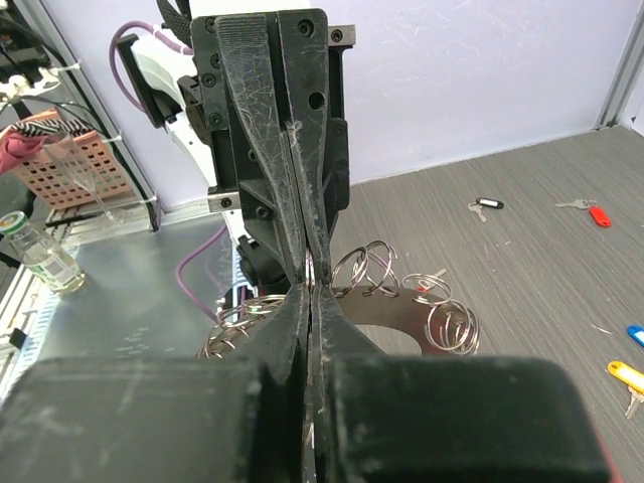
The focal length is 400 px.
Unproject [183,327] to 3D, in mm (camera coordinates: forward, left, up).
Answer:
(642, 216, -133)

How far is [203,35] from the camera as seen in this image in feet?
0.578

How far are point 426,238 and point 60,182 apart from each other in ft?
2.603

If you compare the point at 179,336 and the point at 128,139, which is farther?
the point at 128,139

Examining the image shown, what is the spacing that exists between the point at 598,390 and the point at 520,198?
36.3 cm

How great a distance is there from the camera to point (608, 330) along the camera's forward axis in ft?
1.721

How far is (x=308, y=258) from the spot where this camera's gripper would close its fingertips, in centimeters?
1.4

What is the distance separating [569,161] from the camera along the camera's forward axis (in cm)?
77.1

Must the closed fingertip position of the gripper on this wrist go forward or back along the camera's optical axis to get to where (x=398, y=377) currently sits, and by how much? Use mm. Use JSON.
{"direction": "back", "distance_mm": 116}

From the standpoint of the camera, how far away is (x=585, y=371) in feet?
1.617

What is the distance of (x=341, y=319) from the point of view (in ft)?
0.344

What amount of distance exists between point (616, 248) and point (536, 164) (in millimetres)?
237

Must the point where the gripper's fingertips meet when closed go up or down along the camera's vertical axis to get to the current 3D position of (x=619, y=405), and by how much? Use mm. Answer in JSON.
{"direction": "down", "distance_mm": 169}

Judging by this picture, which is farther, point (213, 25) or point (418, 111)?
point (418, 111)

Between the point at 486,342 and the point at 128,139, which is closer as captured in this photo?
the point at 486,342

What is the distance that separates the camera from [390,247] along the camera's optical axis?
690 millimetres

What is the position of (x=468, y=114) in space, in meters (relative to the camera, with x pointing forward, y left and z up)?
(0.819, -0.317, 0.275)

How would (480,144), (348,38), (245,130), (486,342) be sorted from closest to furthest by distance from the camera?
1. (245,130)
2. (348,38)
3. (486,342)
4. (480,144)

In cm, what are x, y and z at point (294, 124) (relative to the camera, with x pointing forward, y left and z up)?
(16.8, 0.9, 5.2)

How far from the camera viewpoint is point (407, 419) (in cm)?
3.2

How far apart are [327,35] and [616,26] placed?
85.2cm

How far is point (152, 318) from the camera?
0.666 metres

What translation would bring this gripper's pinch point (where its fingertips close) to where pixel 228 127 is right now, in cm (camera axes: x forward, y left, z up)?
(4.4, 4.1, 7.6)

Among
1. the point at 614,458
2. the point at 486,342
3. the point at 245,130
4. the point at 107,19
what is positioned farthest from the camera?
the point at 107,19

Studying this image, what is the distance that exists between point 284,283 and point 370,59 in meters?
0.437

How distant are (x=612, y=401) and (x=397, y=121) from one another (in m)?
0.589

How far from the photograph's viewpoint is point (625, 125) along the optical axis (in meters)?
0.828
